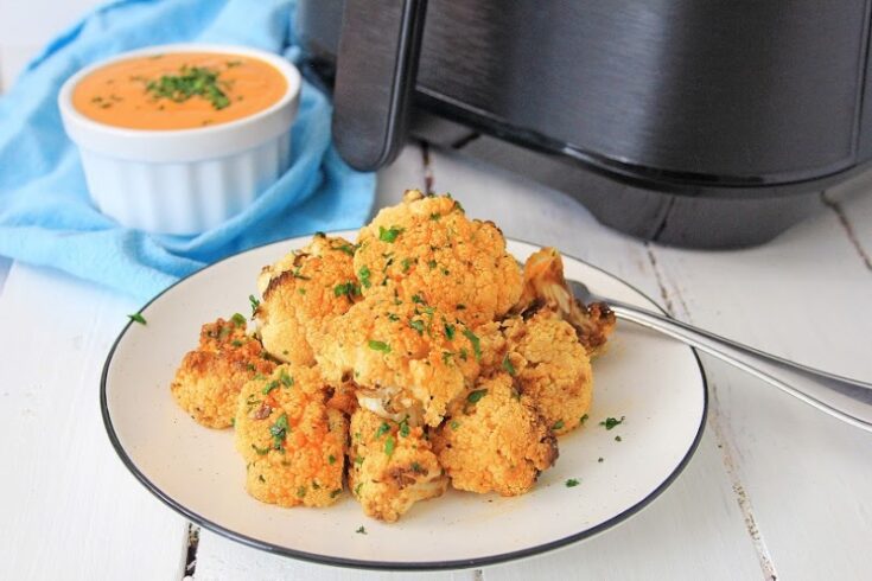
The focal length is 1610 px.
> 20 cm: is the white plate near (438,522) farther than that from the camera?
Yep
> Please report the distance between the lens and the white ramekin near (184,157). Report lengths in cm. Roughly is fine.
Somewhere near 66 cm.
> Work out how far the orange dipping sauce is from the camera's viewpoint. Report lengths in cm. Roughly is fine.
The orange dipping sauce sits about 69 cm away.
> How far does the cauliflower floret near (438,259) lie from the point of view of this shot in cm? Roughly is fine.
Looks like 53 cm.
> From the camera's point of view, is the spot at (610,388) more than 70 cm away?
Nope
